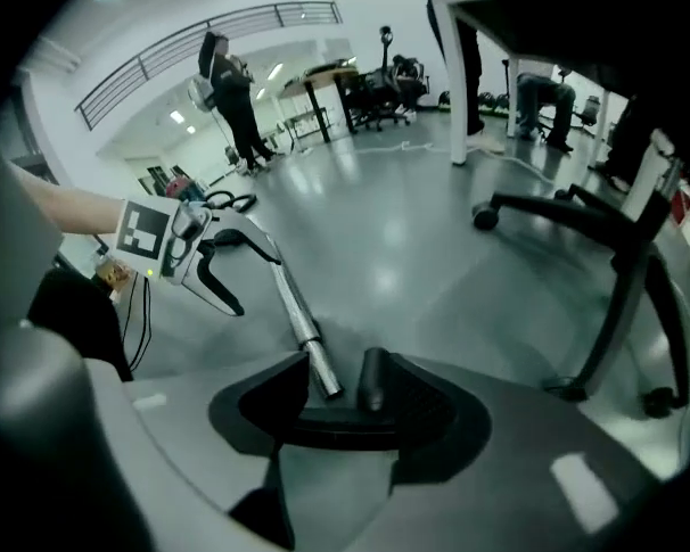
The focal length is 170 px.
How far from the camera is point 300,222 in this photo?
59.2 centimetres

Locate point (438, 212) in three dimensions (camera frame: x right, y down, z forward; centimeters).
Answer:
(26.8, -18.3, 43.8)

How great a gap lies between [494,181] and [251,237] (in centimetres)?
79.9

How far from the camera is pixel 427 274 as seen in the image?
1.080ft

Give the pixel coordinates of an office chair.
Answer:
[623,248]

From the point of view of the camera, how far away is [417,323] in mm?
277

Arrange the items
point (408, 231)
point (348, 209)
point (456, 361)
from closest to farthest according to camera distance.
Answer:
point (456, 361) → point (408, 231) → point (348, 209)

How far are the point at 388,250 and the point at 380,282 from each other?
0.304 feet

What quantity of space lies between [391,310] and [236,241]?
26.35 inches

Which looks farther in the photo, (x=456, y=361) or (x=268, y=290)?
(x=268, y=290)

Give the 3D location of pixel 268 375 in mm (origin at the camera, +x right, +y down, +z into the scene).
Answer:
(-32, 41, 63)

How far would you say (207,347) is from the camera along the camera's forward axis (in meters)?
0.364

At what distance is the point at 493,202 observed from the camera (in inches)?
12.20

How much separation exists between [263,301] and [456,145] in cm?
92.8

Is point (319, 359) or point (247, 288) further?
point (247, 288)

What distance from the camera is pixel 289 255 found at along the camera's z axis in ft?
1.598

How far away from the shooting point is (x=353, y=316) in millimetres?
318

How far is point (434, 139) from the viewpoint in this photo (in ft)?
3.089
